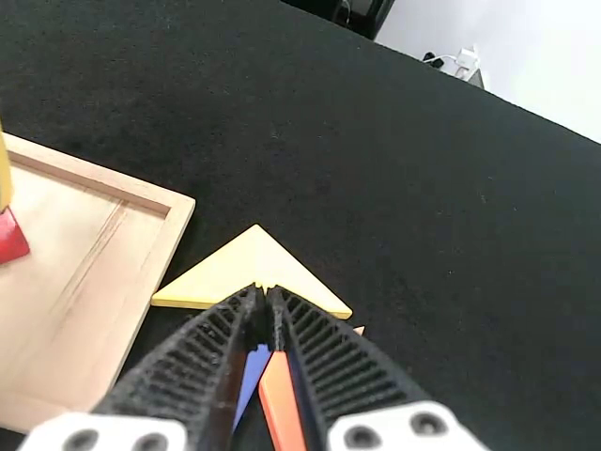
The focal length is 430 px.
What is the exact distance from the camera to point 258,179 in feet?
0.813

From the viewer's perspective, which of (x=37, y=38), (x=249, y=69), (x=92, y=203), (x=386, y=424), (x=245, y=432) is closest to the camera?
(x=386, y=424)

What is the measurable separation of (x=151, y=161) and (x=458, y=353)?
19.3 centimetres

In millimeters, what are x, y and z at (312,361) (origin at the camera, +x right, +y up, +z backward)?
(4, -33, -100)

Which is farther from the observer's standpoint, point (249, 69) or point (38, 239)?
point (249, 69)

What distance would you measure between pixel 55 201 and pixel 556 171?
1.154 feet

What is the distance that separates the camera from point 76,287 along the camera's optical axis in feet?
0.604

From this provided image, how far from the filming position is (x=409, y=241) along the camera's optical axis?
25.6cm

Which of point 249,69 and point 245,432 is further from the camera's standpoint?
point 249,69

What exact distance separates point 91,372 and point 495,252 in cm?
23.5

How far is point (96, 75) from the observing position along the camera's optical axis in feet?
0.836

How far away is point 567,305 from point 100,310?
0.266m

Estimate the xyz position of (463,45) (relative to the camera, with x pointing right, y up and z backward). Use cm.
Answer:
(47.3, 48.8, -120.4)

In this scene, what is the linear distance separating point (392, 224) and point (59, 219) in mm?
179

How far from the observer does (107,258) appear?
0.195 m

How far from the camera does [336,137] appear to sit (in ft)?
0.945

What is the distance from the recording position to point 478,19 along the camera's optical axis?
1.155 metres

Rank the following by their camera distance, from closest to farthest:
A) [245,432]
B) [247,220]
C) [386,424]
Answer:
1. [386,424]
2. [245,432]
3. [247,220]

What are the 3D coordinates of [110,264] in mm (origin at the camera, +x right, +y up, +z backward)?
(-84, -20, -194)

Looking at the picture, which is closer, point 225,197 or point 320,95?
point 225,197

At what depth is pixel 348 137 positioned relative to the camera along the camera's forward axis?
0.957ft

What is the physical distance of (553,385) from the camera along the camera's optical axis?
0.230m

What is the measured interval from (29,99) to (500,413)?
0.967 ft
